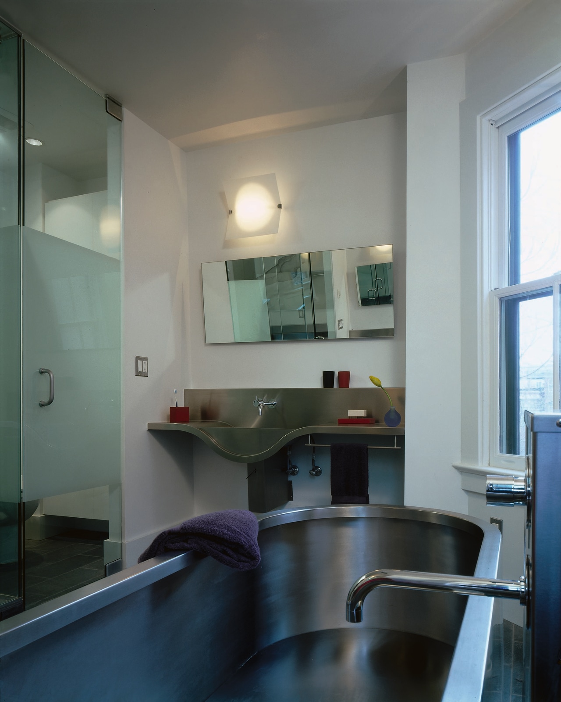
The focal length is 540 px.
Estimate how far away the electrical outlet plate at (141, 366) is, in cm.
332.3
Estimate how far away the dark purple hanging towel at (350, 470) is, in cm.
300.2
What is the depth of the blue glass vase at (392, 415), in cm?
300.8
